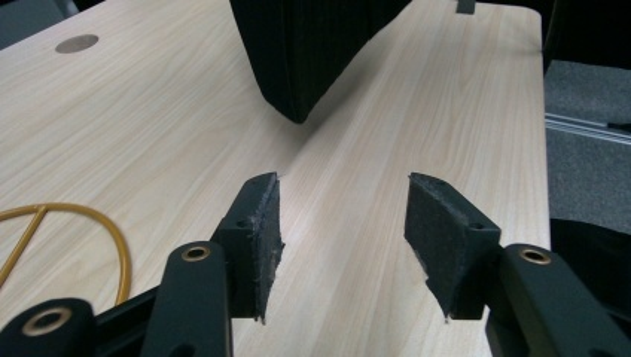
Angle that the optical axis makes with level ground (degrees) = 49
